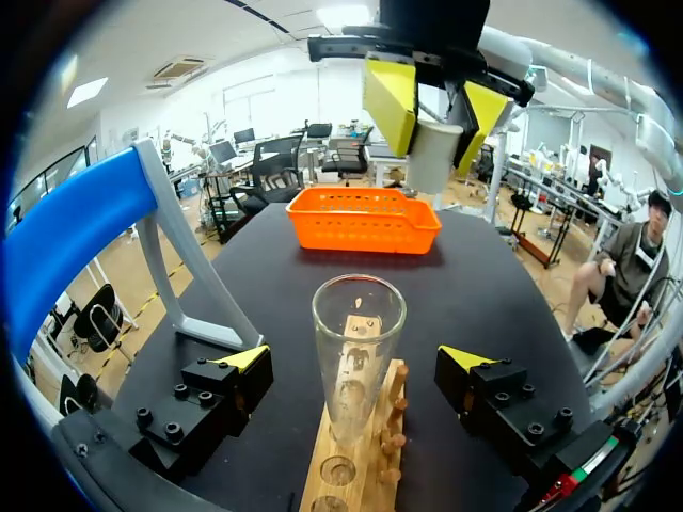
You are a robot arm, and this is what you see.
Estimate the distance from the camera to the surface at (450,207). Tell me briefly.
Somewhere near 2.30 metres.
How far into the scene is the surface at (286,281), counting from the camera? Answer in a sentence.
It's about 0.38 metres away.
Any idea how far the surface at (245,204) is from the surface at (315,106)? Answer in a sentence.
I get 3.97 metres.
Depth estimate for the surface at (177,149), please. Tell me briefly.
Roughly 3.04 metres from the viewpoint.
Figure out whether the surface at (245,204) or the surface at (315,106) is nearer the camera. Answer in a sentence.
Pretty sure it's the surface at (245,204).
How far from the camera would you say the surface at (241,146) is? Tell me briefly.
Roughly 4.45 metres.
